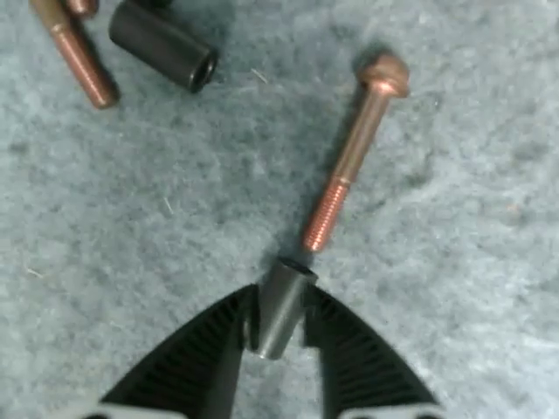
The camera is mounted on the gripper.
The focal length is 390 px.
Is the spot at pixel x=369, y=328 more than 0.061 m from where the picture was taken?
A) No B) Yes
B
So how far away from us is the copper bolt @ x=354, y=162 in this picture?
A) 0.134 m B) 0.062 m
A
In this picture, how far from the camera is the short black sleeve @ x=286, y=291?
A) 0.083 m B) 0.183 m C) 0.124 m
C
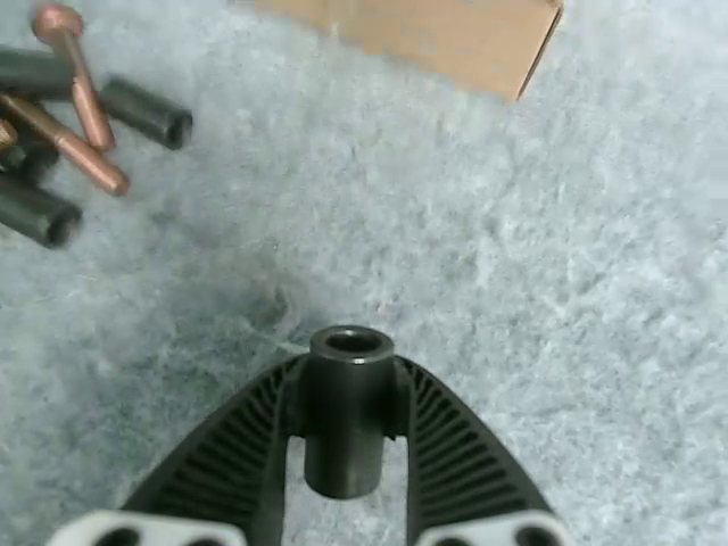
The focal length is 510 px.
Is the spot at pixel x=280, y=201 more than 0.1 m from where the picture was taken?
A) No B) Yes
B
So how far away from us is the black sleeve @ x=345, y=438 in this picture?
A) 0.075 m B) 0.109 m C) 0.157 m
B
In this picture, how far from the camera is the spot at pixel x=55, y=372?
A) 0.343 m B) 0.172 m C) 0.087 m
B
